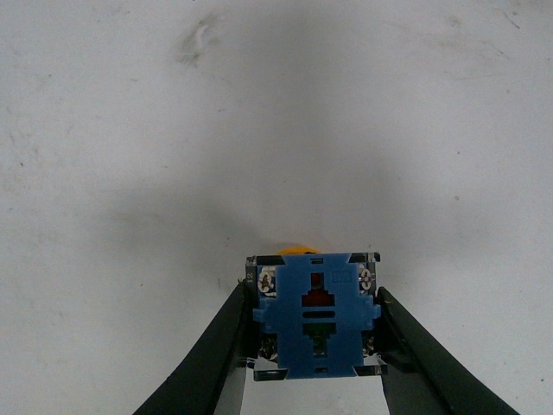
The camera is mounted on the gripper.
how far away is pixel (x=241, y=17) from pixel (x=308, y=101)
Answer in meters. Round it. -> 0.06
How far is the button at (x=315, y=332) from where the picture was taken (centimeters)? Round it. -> 8
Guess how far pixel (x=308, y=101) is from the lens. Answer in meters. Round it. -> 0.17
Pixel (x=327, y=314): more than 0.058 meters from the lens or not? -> yes
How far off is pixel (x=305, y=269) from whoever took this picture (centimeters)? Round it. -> 9
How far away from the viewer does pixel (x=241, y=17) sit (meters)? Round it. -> 0.18
